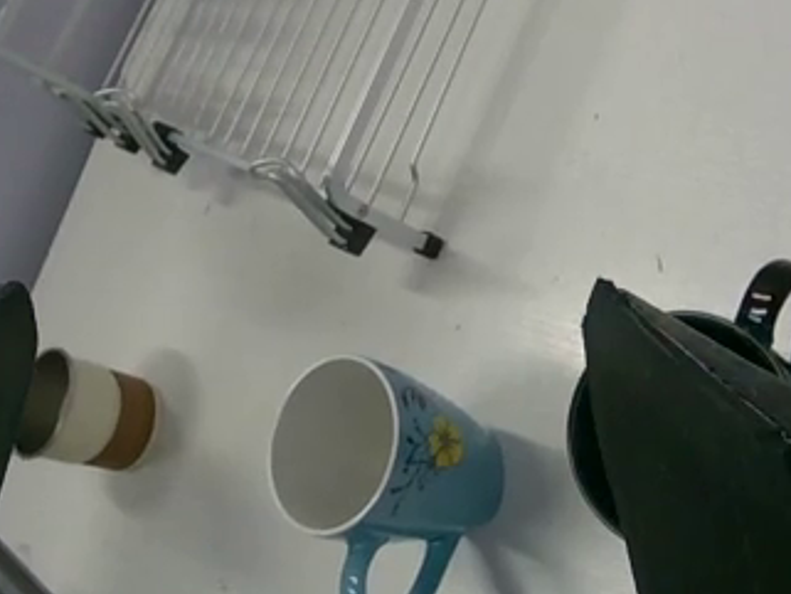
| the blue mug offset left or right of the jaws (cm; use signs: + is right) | +4 |
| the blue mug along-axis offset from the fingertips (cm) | 9 |
